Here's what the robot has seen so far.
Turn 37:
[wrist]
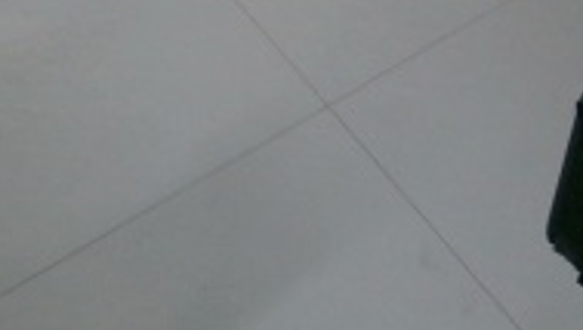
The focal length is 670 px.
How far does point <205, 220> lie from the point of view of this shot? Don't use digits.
one hundred ninety-two millimetres
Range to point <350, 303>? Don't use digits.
one hundred ninety-two millimetres
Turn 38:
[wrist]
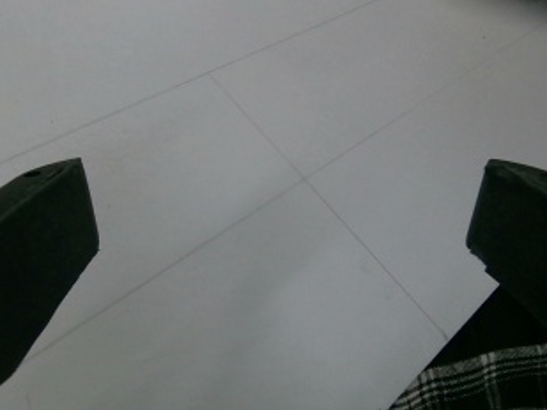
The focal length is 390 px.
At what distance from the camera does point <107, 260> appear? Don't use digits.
one hundred seventy-one millimetres
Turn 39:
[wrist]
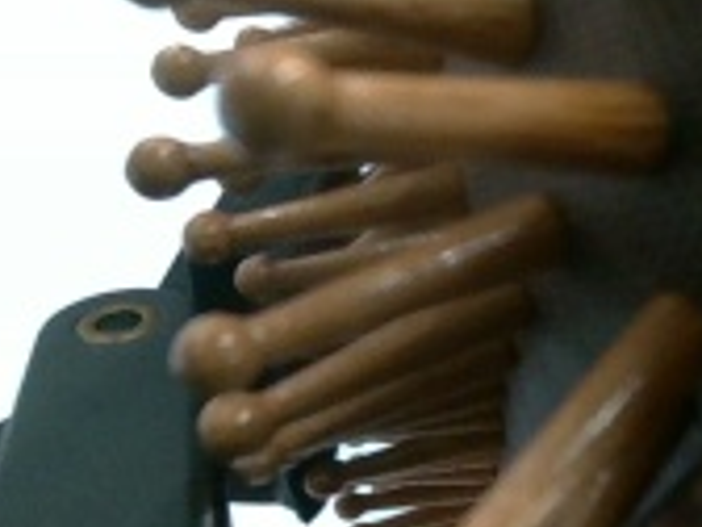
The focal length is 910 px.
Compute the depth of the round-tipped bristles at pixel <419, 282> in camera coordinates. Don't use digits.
seventy-seven millimetres
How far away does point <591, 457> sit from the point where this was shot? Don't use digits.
fifty-nine millimetres
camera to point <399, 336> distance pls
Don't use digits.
eighty-two millimetres
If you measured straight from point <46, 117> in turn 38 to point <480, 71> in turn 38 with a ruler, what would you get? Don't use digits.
two hundred ninety-three millimetres
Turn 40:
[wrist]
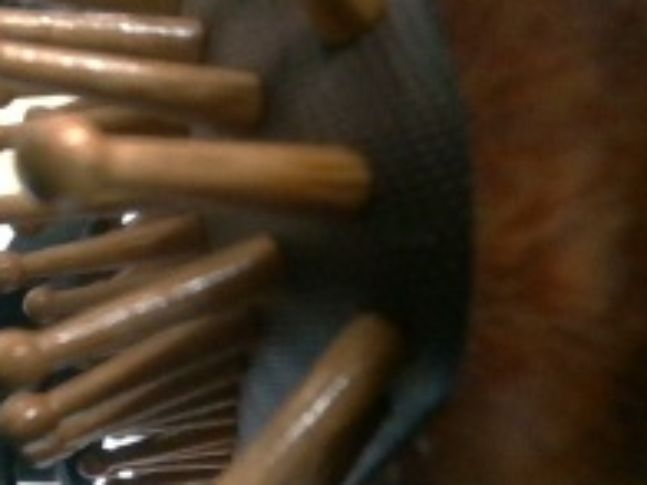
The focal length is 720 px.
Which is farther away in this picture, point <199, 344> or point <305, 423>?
point <199, 344>
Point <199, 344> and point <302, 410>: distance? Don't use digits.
twenty-three millimetres
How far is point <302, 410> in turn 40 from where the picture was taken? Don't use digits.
sixty-one millimetres
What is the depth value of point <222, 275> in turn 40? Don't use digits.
seventy-six millimetres
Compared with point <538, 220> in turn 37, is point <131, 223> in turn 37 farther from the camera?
no
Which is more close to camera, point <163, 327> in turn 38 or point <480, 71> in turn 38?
point <163, 327> in turn 38
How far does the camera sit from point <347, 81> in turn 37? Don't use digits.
two hundred thirty-one millimetres
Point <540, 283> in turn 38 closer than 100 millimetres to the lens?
yes
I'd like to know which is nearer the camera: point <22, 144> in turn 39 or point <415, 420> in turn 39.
point <415, 420> in turn 39
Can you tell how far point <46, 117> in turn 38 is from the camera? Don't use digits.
two hundred one millimetres
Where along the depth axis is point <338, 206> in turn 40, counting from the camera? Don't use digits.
sixty-three millimetres
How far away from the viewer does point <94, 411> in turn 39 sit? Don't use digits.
seventy-nine millimetres
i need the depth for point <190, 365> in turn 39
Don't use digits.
seventy-seven millimetres
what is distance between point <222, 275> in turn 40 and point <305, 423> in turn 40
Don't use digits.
twenty-one millimetres
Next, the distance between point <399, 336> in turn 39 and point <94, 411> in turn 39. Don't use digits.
twenty-six millimetres
